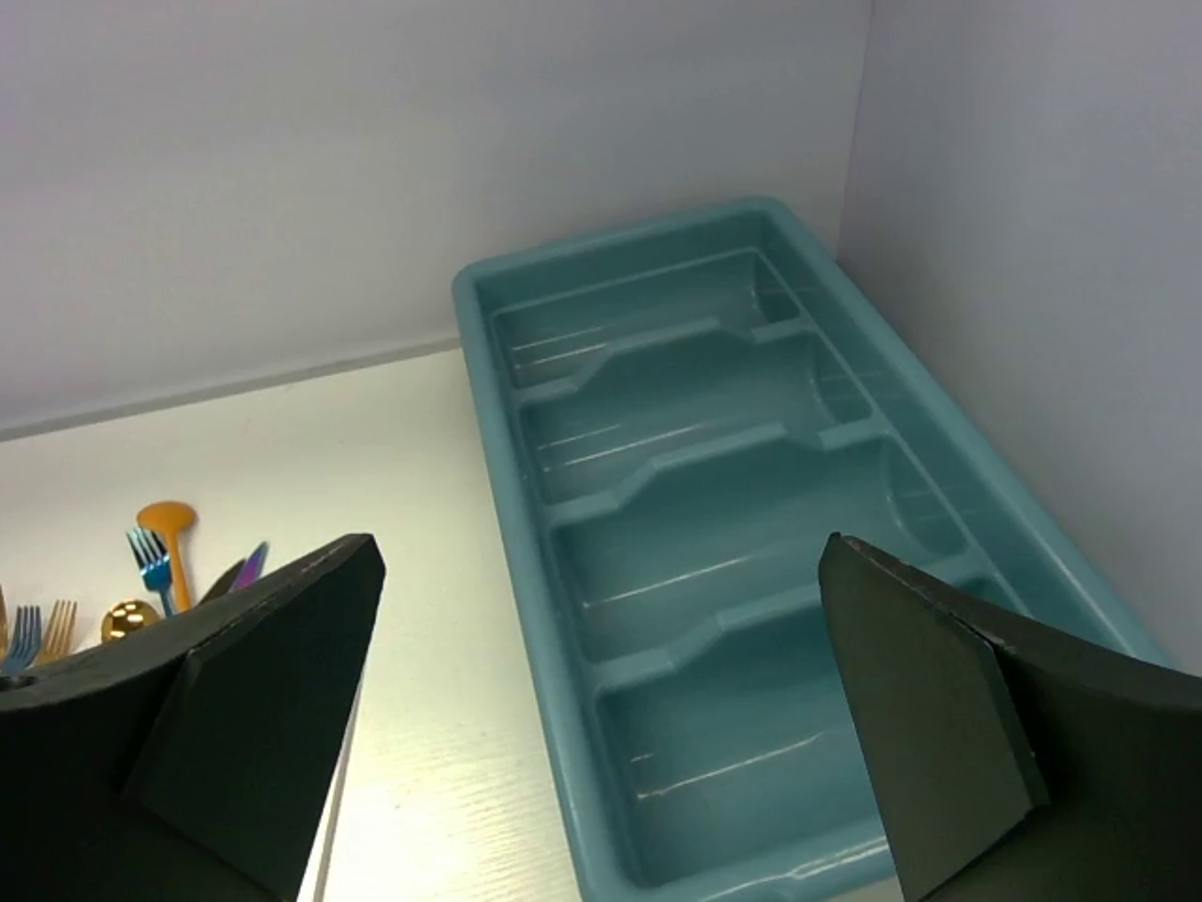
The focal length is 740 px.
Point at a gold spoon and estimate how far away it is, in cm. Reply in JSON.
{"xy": [166, 527], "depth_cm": 58.3}
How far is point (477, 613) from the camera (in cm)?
51.5
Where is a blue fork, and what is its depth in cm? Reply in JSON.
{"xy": [149, 560], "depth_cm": 56.7}
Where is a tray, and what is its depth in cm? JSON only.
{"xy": [493, 433], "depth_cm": 49.7}
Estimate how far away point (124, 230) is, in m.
0.614
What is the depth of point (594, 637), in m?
0.483
